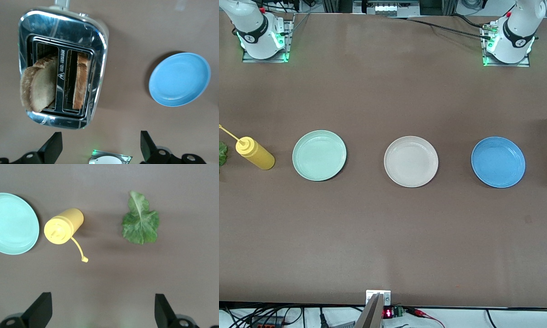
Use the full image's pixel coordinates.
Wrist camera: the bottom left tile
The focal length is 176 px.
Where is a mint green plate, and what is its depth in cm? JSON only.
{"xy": [7, 223], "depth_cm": 56.3}
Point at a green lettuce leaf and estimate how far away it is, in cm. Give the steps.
Pixel: (139, 220)
Edge pixels: (137, 243), (146, 199)
Size in the image = sqrt((146 - 137)^2 + (243 - 199)^2) = 45 px
Real size ≈ 14.2 cm
Depth = focal length * real size / size in the image = 176 * 14.2 / 45 = 55.5 cm
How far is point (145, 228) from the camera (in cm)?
54.3
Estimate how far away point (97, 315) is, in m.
0.664
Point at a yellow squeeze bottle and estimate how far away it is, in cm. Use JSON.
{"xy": [64, 226], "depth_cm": 39.4}
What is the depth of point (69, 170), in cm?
51.7
